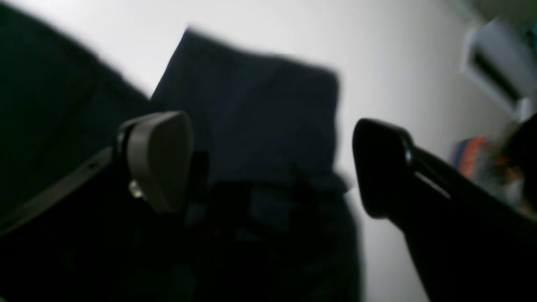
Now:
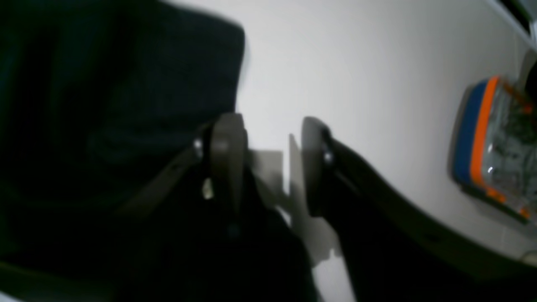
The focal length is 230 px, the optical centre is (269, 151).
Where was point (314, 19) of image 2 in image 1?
[376, 86]
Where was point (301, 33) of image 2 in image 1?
[368, 93]
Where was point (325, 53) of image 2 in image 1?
[379, 106]
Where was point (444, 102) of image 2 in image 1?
[442, 148]
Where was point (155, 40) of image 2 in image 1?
[300, 85]
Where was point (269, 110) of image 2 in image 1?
[346, 132]
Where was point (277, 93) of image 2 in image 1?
[352, 124]
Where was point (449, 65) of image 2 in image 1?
[448, 126]
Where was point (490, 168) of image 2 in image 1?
hidden
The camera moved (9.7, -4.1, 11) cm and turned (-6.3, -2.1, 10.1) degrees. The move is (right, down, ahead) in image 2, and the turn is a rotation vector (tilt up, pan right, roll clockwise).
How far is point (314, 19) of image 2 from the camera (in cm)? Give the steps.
Match in image 1: (376, 86)
Lens distortion: small
With the camera's turn undone = (376, 86) rotated by (6.3, 2.1, -10.1) degrees = (375, 36)
Parallax in x = 375 - 314 = 61 px
Pixels from centre = 375 - 269 = 106 px
Depth = (focal length · move right - pixels from centre · move ahead) / parallax = (230 · 9.7 - 106 · 11) / 61 = (2231 - 1166) / 61 = 1065 / 61 = 17.5 cm
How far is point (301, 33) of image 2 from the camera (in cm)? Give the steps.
Match in image 1: (368, 93)
Lens distortion: small
With the camera's turn undone = (368, 93) rotated by (6.3, 2.1, -10.1) degrees = (368, 46)
Parallax in x = 368 - 301 = 67 px
Pixels from centre = 368 - 269 = 99 px
Depth = (focal length · move right - pixels from centre · move ahead) / parallax = (230 · 9.7 - 99 · 11) / 67 = (2231 - 1089) / 67 = 1142 / 67 = 17.0 cm
